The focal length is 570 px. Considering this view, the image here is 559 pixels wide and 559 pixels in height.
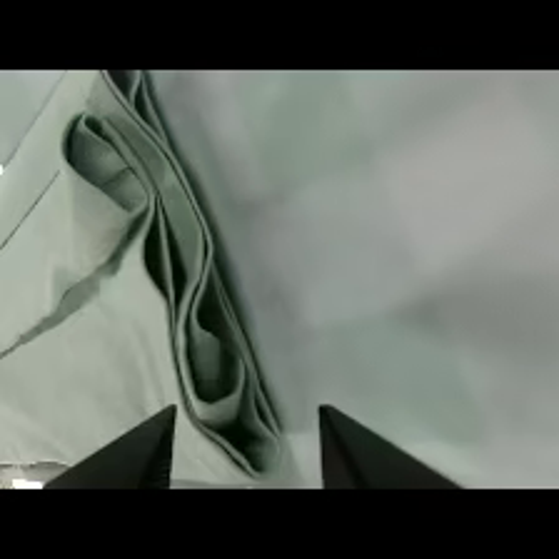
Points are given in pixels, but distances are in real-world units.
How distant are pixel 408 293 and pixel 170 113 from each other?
0.115 m

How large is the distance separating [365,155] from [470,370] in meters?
0.068

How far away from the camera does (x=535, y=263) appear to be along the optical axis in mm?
141

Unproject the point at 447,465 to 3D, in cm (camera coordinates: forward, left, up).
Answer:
(17.8, -6.4, -4.8)

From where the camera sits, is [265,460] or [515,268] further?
[265,460]

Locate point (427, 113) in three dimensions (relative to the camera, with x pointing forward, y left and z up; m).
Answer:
(0.149, -0.048, 0.051)

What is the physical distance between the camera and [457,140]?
0.146m

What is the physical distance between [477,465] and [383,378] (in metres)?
0.038

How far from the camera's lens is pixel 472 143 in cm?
14.3

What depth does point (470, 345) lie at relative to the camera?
16.0 centimetres

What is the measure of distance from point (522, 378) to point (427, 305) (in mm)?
31

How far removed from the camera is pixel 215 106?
7.93 inches

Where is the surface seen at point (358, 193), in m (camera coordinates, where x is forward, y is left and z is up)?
(0.171, -0.035, 0.035)

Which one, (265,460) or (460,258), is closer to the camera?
(460,258)

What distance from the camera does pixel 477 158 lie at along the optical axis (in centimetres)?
14.3

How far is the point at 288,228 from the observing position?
0.641ft

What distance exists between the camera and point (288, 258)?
7.87 inches

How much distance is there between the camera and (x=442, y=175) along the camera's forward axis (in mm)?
151

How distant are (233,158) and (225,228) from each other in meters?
0.027

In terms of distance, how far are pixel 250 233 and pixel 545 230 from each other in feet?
0.329

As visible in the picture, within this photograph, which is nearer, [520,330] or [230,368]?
[520,330]
